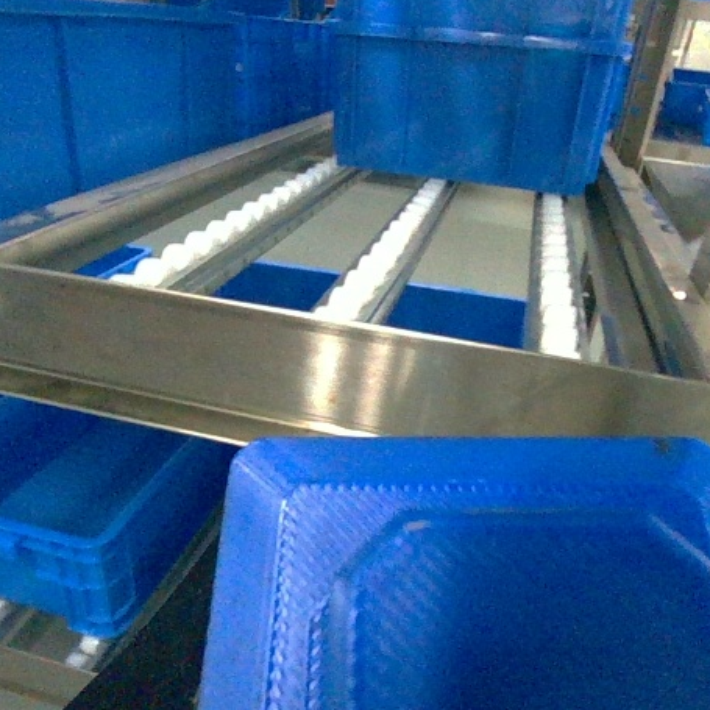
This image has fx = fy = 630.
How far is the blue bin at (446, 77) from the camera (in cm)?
71.5
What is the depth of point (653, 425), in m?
0.32
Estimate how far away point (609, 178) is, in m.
0.75
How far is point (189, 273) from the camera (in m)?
0.47
